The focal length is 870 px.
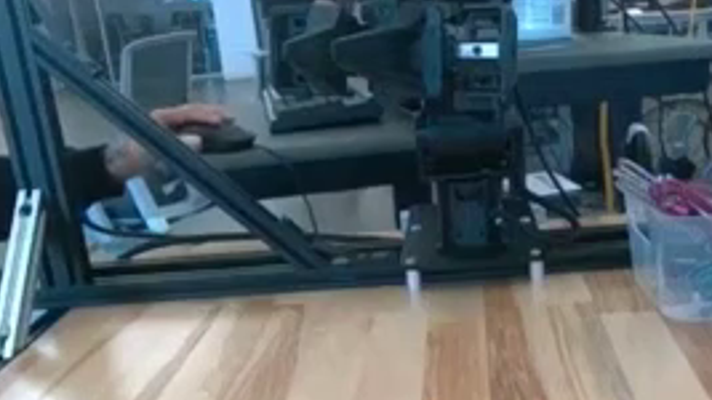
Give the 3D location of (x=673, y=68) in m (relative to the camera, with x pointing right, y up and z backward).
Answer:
(0.422, 0.175, -1.136)

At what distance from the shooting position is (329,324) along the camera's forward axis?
68.8cm

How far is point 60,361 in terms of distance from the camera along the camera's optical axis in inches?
26.39

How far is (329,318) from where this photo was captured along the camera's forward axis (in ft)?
2.280

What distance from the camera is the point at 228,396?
1.887 feet

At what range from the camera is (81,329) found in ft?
2.425

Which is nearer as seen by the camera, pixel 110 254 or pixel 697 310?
pixel 697 310

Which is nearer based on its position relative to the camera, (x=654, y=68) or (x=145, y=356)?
(x=145, y=356)

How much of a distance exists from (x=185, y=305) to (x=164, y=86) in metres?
2.329

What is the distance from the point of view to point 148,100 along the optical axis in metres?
2.950

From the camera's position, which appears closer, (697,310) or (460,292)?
(697,310)

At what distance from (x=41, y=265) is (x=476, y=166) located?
383 mm

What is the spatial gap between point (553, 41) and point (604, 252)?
69.1cm

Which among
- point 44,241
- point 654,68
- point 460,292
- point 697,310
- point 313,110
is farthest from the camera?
point 313,110

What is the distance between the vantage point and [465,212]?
2.472ft

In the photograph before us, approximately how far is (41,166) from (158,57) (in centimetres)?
229.3

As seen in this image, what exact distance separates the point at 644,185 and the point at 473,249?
18.4cm

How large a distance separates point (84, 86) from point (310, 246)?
0.732 ft

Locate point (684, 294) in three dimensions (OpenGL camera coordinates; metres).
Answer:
(0.237, -0.068, -0.601)

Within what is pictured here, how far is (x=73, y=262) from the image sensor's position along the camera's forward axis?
0.792 m

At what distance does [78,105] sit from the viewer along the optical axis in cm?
80.7

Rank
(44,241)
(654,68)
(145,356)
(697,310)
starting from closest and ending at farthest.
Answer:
(697,310)
(145,356)
(44,241)
(654,68)

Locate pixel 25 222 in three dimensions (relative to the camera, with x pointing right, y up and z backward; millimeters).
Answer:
(-269, -22, -754)
